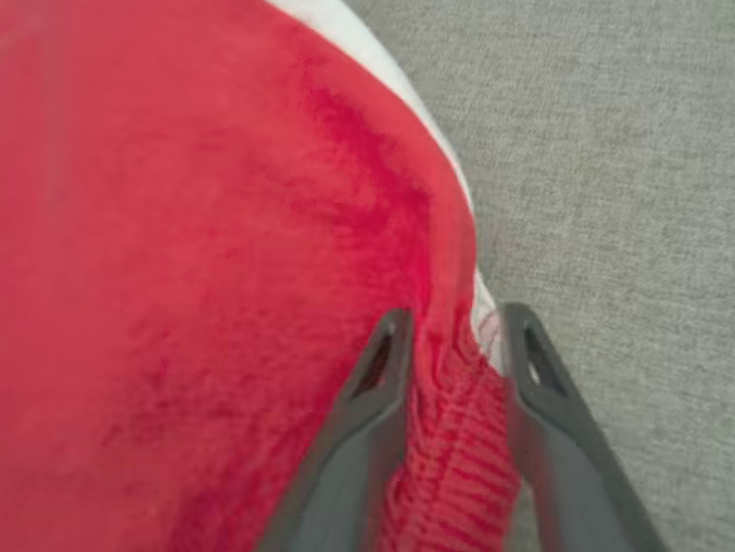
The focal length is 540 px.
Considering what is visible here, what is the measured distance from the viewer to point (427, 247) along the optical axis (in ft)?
0.37

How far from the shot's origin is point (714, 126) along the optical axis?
128mm

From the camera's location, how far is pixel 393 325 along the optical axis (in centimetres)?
9.5

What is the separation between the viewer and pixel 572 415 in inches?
2.90

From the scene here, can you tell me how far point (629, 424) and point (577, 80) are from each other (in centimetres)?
9.9

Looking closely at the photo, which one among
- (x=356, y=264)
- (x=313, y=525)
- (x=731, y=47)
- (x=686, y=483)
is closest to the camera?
(x=313, y=525)

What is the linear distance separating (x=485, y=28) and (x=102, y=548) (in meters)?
0.17

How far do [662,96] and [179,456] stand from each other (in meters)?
0.15

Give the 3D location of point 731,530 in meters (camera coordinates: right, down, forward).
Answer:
(0.065, 0.046, 0.087)

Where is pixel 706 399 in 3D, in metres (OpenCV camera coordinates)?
(0.067, 0.025, 0.098)

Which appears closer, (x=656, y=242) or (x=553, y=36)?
(x=656, y=242)

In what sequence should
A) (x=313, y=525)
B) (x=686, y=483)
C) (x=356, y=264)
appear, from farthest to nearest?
(x=356, y=264) → (x=686, y=483) → (x=313, y=525)

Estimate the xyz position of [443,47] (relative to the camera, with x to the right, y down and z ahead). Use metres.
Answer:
(0.025, -0.074, 0.171)

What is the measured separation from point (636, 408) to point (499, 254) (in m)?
0.05

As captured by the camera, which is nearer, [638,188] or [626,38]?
[638,188]

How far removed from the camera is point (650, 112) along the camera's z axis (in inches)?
5.36

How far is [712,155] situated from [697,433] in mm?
71

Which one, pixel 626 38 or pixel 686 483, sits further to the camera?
pixel 626 38

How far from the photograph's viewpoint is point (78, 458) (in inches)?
4.21

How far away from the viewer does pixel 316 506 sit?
2.64 inches

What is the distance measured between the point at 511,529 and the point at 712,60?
0.14 m

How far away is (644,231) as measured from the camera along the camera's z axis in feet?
0.39

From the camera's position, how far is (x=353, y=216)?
0.12 m
